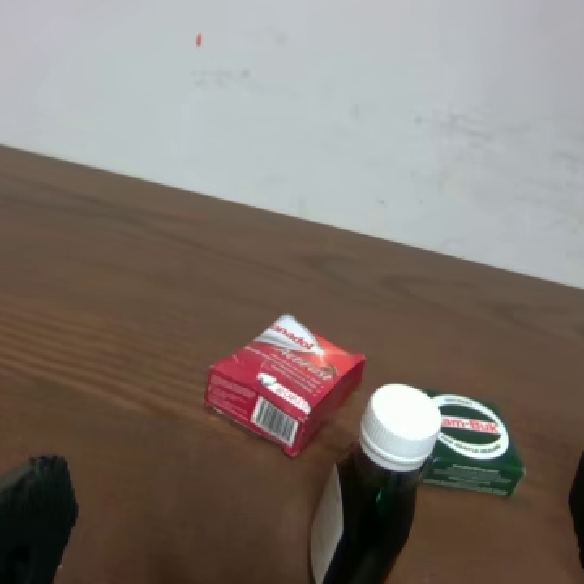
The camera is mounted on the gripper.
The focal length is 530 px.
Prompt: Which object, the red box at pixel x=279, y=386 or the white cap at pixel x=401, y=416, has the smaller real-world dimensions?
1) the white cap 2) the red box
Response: 1) the white cap

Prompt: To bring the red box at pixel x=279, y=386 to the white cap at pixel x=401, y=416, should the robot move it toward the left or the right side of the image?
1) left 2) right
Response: 2) right

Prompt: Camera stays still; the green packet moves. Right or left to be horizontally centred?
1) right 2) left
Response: 2) left

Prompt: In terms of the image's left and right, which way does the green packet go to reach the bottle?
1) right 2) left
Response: 2) left

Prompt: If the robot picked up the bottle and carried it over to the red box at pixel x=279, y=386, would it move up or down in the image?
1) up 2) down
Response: 1) up

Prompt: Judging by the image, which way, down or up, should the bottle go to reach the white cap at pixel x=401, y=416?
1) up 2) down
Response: 1) up

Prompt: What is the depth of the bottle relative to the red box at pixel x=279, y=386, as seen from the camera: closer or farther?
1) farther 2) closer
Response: 2) closer

